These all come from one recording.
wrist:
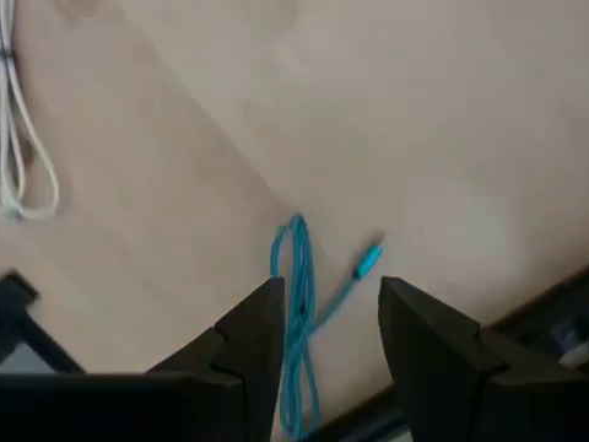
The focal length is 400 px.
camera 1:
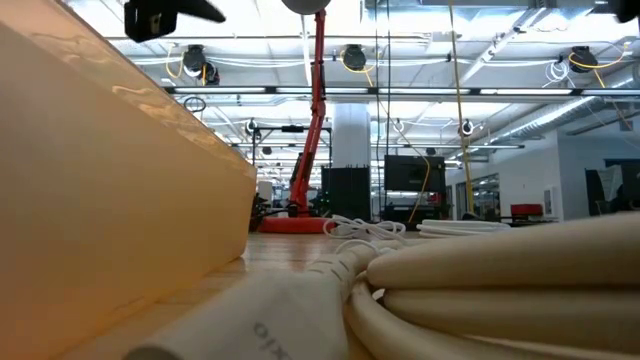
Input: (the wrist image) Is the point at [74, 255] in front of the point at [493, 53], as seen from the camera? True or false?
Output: false
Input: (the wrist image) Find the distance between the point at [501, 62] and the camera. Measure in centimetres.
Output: Maybe 20.4 cm.
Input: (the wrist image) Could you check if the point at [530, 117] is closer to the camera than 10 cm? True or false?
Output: false
